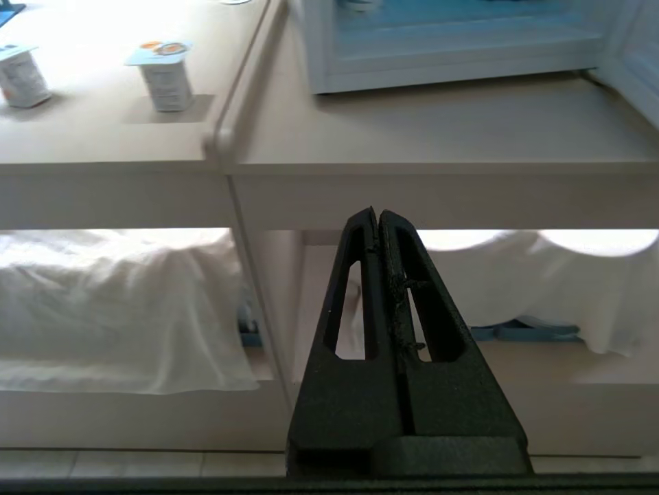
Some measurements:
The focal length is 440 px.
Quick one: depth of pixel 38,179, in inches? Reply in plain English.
The estimated depth of pixel 38,179 from the camera is 19.0 in.

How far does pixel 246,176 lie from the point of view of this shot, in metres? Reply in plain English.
Pixel 246,176 sits 0.471 m from the camera.

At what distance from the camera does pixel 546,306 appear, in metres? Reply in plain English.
The z-distance from the camera to pixel 546,306 is 0.777 m.

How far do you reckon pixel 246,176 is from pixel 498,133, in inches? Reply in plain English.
Between pixel 246,176 and pixel 498,133, the distance is 10.6 in.

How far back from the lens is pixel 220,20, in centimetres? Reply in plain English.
Seen from the camera, pixel 220,20 lies at a depth of 73.4 cm.

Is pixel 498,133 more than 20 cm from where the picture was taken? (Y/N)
Y

